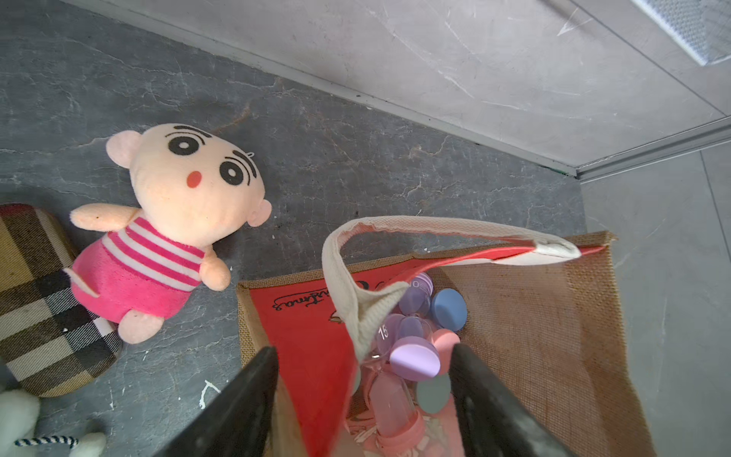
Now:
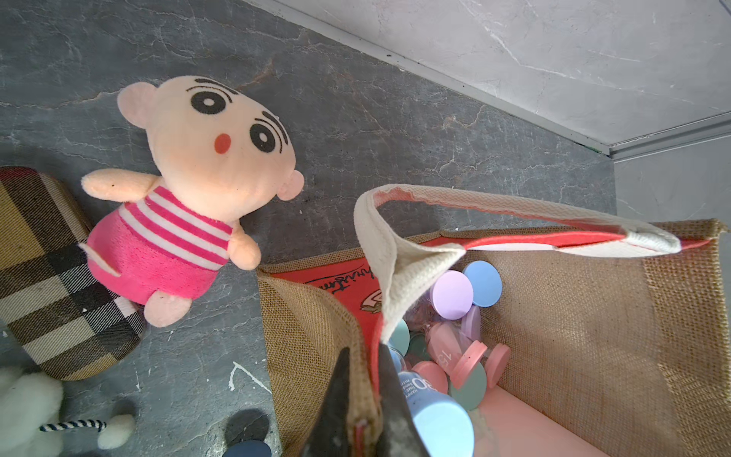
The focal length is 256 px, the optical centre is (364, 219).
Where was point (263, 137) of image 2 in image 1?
[232, 172]
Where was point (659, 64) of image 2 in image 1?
[598, 96]
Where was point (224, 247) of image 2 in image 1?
[196, 269]
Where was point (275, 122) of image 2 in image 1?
[245, 159]
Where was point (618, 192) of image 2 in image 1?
[588, 210]
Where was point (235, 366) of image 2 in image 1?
[207, 384]
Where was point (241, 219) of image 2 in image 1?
[214, 245]
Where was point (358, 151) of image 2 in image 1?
[329, 180]
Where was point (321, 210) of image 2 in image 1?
[292, 235]
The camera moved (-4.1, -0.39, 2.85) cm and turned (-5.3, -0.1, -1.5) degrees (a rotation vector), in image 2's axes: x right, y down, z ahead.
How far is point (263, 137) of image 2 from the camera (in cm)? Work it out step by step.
In image 1: (232, 172)
Lens distortion: small
With the camera's turn undone = (232, 172) rotated by (5.3, 0.1, 1.5) degrees = (231, 144)
Disparity in x = 231 - 263 = -32 px
Pixels from centre = 231 - 364 = -133 px
Depth = (focal length × move right - pixels from centre × move ahead) / disparity = (256 × (-4.1) - (-133) × 2.85) / (-32) = (-1049.6 - (-379.05)) / (-32) = -670.55 / (-32) = 21.0 cm
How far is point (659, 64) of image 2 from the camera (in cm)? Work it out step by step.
In image 1: (598, 96)
Lens distortion: small, but non-square pixels can throw off triangulation
Depth by eye ≈ 37.8 cm
